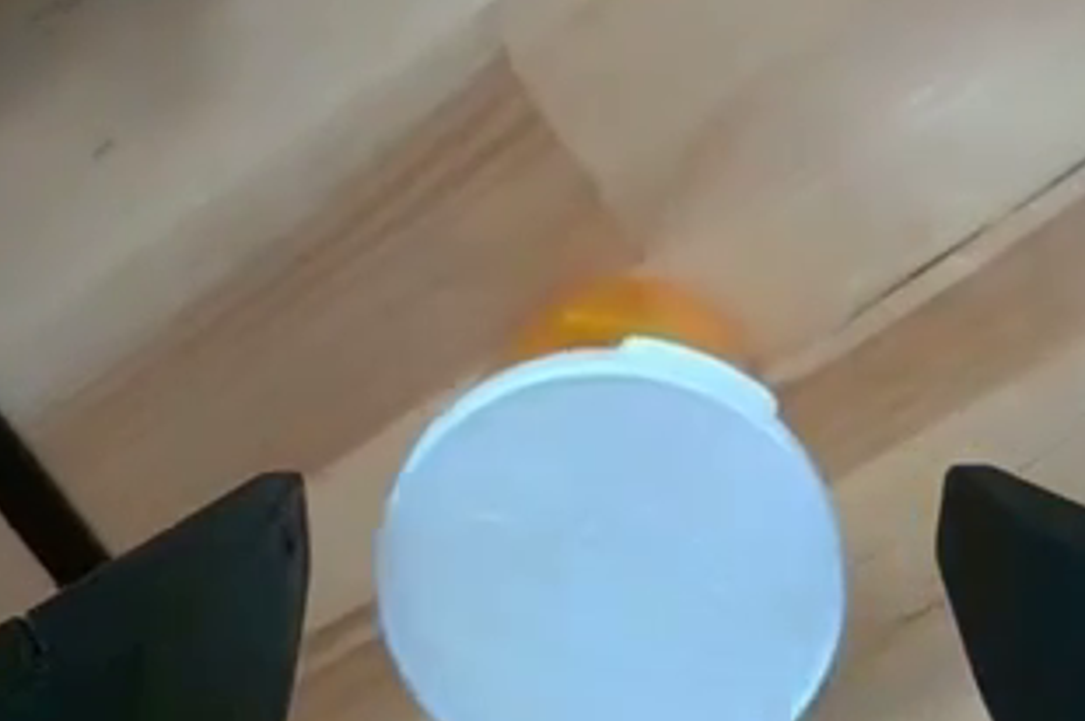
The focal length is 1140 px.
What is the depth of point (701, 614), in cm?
10.9
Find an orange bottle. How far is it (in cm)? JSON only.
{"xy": [614, 568], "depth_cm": 10.9}
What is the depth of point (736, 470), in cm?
10.6
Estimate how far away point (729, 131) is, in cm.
16.7
